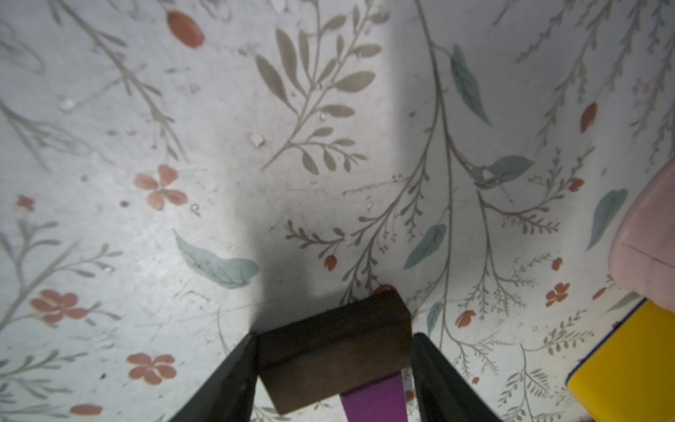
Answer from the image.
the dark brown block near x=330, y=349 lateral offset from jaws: left: 2 mm
